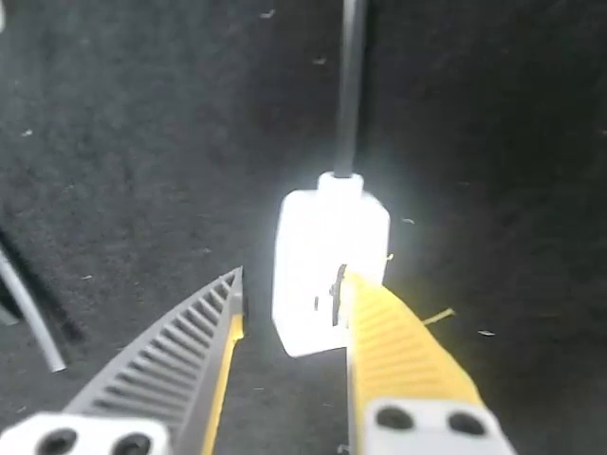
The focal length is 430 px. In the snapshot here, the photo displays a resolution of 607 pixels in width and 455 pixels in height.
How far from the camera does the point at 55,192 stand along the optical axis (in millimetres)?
127

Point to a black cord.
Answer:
(348,85)

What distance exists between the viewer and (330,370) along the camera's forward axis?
166mm

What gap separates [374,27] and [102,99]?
0.072m

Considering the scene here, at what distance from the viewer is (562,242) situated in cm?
14.0

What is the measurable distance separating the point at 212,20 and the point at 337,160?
0.159ft

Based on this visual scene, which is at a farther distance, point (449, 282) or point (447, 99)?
point (449, 282)

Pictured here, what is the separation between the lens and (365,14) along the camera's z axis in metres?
0.105

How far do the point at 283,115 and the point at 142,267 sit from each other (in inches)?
2.62

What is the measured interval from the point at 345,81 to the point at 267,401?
0.127m

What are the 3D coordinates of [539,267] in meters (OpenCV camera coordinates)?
(0.083, 0.016, 0.145)

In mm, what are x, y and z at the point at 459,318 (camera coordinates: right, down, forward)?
(60, 35, 155)

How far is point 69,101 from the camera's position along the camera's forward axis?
0.114 metres

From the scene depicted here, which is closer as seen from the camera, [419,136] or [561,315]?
[419,136]

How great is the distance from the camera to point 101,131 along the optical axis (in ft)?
0.387

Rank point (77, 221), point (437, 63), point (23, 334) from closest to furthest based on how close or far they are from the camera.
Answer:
point (437, 63)
point (77, 221)
point (23, 334)

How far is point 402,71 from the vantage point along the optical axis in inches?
4.41

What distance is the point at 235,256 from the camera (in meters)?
0.138
